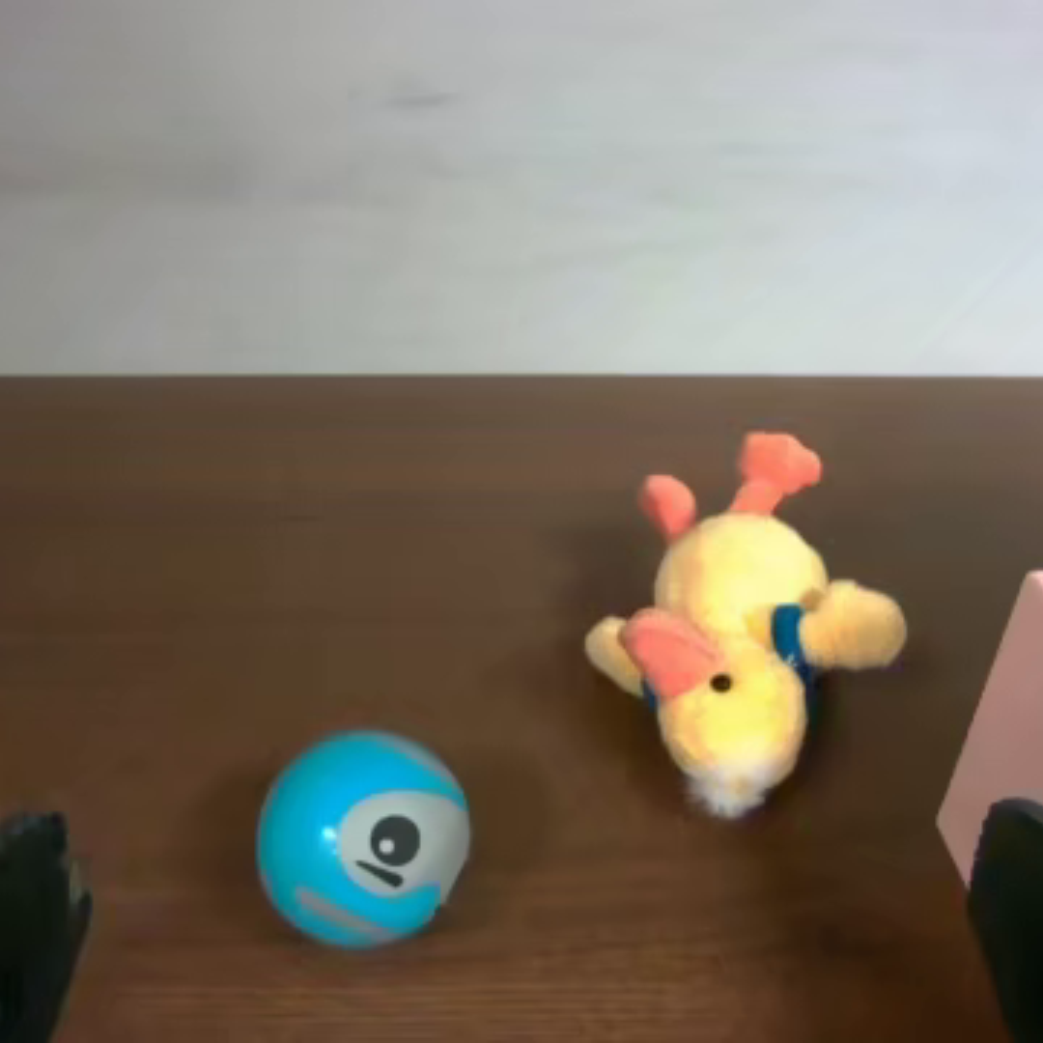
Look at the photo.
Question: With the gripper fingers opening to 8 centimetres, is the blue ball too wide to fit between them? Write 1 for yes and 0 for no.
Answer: 0

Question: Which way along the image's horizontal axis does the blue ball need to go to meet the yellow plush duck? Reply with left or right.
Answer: Right.

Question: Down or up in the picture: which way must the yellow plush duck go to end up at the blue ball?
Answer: Down.

